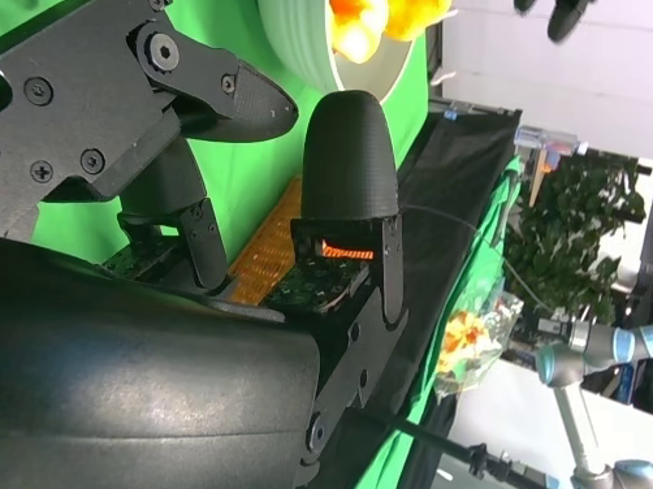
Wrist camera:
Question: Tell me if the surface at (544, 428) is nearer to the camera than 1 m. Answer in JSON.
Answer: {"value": false}

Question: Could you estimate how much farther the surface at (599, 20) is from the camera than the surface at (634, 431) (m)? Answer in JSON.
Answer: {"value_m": 0.36}

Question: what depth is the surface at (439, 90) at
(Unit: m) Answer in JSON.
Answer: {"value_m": 2.77}

